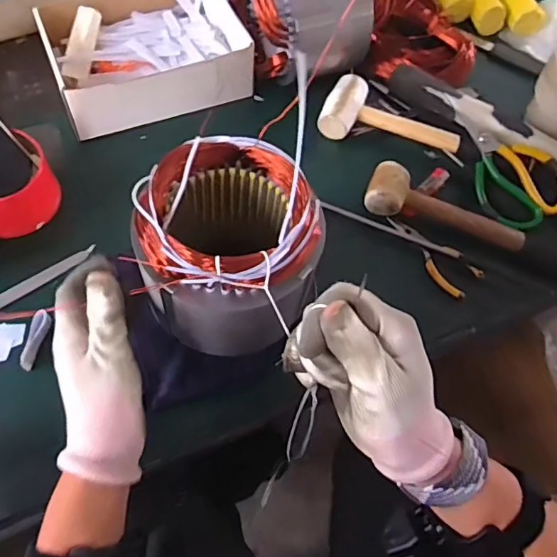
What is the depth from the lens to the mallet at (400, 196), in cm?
59.5
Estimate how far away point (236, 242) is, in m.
0.379
